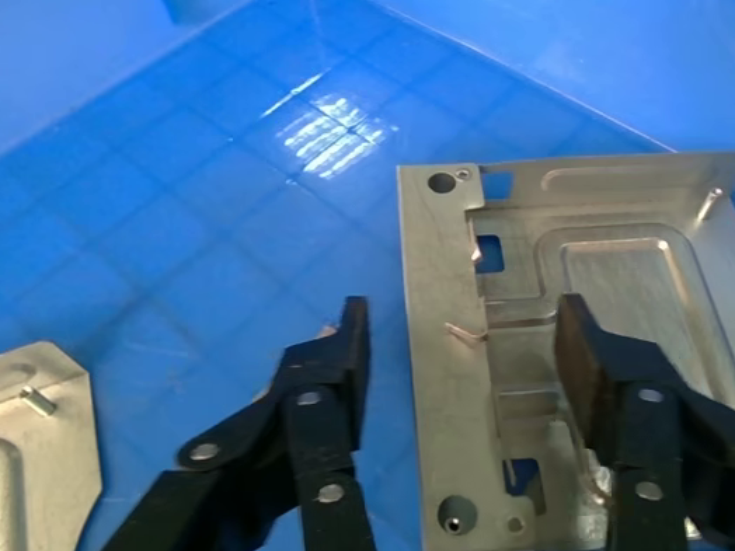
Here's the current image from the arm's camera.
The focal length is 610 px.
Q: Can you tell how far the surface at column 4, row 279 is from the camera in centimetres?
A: I'd say 33.0 cm.
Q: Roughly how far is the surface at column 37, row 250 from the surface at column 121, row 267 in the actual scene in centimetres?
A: About 5.1 cm apart.
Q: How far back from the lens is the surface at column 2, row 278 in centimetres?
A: It's roughly 33.0 cm from the lens.
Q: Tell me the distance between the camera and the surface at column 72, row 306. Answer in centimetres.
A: Approximately 31.4 cm.
